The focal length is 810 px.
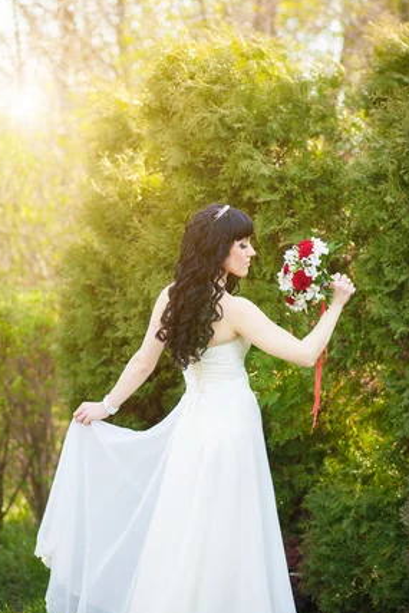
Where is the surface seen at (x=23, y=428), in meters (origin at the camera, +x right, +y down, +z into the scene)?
(-1.67, 1.13, 7.44)

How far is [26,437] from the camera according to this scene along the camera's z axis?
7.55 metres

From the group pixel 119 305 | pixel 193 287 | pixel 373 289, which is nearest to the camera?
pixel 193 287

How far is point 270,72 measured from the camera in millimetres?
5512

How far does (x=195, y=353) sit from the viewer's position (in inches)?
160

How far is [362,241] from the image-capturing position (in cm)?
516

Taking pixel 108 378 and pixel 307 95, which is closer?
pixel 307 95

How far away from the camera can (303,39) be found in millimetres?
12168

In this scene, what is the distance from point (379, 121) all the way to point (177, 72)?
4.79 feet

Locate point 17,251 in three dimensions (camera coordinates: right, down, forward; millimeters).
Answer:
(-2408, -704, 10363)

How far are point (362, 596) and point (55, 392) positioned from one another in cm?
374

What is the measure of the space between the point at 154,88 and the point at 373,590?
11.7ft

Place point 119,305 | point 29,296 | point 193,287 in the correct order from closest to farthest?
1. point 193,287
2. point 119,305
3. point 29,296

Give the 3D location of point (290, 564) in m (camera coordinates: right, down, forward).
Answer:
(0.57, 1.72, 5.39)

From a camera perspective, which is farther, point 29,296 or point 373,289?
point 29,296

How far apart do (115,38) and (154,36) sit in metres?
4.16

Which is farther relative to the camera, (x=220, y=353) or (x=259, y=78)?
(x=259, y=78)

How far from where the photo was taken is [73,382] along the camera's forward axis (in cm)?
654

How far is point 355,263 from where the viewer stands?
4918 millimetres

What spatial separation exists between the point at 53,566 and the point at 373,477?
2.03 m

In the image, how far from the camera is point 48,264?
10369mm

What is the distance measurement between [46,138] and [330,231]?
649 cm

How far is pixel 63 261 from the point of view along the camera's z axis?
641cm
